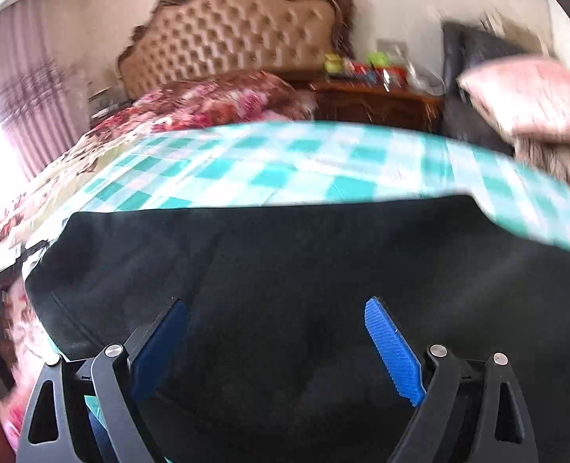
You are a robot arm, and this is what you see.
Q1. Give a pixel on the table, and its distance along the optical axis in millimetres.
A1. (260,167), 365 mm

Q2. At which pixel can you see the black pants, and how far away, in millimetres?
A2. (276,282), 196 mm

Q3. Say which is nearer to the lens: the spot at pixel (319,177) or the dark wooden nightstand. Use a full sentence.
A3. The spot at pixel (319,177) and the dark wooden nightstand differ in depth, and the closer of them is the spot at pixel (319,177).

